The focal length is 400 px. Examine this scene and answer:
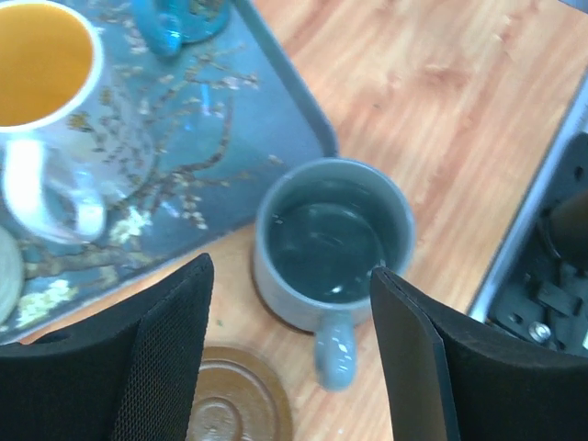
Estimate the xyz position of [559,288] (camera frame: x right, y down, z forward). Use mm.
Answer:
(208, 53, 309)

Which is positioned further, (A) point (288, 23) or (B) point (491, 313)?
(A) point (288, 23)

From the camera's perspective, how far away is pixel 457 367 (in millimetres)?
72

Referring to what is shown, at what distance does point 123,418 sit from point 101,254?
254mm

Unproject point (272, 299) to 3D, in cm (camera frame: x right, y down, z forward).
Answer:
(-1.4, 5.0, 25.4)

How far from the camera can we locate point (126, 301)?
102mm

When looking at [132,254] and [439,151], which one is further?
[439,151]

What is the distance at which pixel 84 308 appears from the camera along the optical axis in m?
0.291

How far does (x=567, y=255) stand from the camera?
12.01 inches

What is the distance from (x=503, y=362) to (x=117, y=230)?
0.302 m

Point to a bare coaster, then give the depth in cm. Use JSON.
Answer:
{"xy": [237, 405], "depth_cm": 27.1}

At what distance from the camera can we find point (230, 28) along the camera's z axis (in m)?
0.378

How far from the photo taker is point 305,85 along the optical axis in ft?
1.130

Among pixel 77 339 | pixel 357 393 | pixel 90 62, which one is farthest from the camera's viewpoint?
pixel 357 393

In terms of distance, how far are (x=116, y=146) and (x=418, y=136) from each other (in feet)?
0.816

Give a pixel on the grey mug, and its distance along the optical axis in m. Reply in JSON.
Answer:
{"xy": [332, 241], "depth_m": 0.305}

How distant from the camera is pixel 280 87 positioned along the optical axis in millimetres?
360

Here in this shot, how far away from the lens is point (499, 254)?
1.061 feet

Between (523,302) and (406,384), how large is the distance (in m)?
0.252
